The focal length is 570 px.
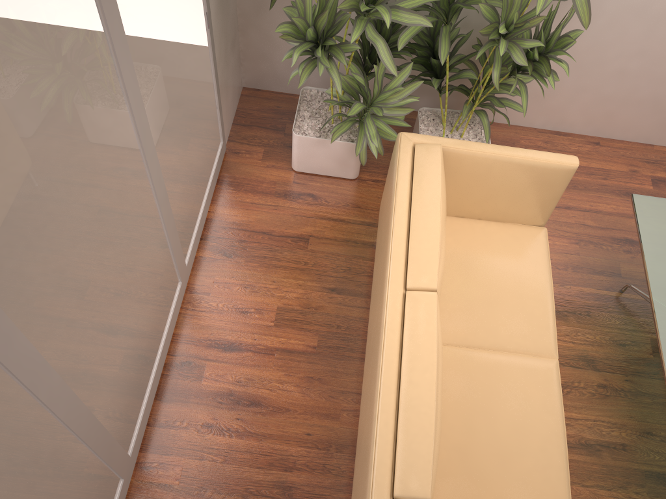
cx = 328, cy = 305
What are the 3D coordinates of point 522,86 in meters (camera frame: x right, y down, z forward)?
(1.00, -1.12, 2.95)

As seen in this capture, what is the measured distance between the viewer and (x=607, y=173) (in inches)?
149

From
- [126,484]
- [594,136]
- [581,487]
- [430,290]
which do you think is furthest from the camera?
[594,136]

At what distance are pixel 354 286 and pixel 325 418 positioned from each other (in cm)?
79

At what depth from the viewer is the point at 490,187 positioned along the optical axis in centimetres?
282

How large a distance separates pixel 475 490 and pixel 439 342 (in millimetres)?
638

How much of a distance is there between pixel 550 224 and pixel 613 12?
3.95 feet

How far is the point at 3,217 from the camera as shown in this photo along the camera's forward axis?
134 cm

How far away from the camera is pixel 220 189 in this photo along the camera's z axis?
3479mm

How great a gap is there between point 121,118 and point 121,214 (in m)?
0.33

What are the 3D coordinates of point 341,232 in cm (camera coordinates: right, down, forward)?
(8, -43, 338)

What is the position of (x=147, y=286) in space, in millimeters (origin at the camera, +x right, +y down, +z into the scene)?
(-778, -79, 2461)

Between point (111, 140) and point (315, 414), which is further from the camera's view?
point (315, 414)

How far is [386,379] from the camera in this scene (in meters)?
2.08

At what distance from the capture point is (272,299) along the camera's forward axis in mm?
3128

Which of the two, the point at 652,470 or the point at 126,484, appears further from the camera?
the point at 652,470

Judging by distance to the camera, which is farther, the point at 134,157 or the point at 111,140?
the point at 134,157

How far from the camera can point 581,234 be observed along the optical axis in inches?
138

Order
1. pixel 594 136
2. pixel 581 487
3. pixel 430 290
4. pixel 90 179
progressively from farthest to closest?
pixel 594 136 → pixel 581 487 → pixel 430 290 → pixel 90 179

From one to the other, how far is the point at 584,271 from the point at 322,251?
5.06ft

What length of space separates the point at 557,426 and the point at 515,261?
0.84 meters

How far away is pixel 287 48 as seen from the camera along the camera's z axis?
143 inches

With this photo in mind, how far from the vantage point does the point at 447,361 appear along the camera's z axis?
257 cm
